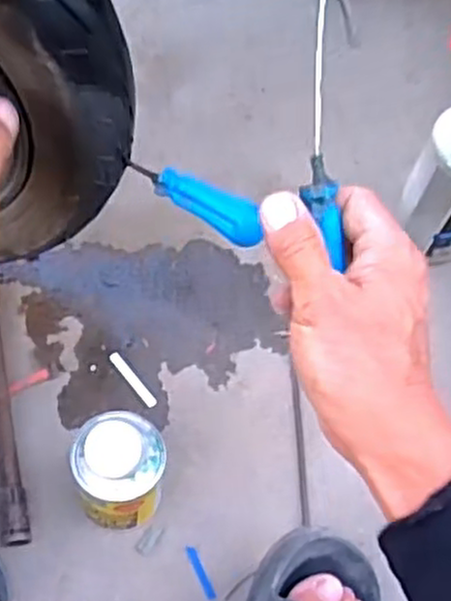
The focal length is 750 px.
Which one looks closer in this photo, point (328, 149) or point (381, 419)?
point (381, 419)

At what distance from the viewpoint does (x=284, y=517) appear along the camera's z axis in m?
0.57

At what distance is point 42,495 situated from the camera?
0.56m

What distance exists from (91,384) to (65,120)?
0.24 metres

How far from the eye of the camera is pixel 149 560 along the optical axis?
0.55 meters

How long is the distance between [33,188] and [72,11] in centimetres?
13.6

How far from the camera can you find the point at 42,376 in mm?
612

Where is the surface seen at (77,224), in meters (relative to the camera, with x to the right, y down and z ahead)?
(-0.104, -0.052, 0.527)

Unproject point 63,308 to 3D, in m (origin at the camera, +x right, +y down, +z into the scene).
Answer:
(-0.142, 0.007, 0.648)

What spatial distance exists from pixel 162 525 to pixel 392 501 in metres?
0.27

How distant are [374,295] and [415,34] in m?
0.52

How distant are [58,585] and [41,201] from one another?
0.28 meters

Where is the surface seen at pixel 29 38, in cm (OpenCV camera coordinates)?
(-10.1, -13.1, 39.9)

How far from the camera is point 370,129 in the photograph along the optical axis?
0.76 metres

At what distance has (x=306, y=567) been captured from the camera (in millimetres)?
499

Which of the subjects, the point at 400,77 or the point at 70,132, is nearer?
the point at 70,132

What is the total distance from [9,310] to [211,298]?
0.578ft

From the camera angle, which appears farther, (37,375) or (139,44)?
(139,44)

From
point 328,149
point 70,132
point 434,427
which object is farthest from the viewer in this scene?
point 328,149

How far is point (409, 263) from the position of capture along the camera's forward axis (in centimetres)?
37.5

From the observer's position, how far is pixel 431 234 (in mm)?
655

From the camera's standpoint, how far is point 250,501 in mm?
576

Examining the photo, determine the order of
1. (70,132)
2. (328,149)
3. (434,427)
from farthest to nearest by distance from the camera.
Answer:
(328,149) → (70,132) → (434,427)
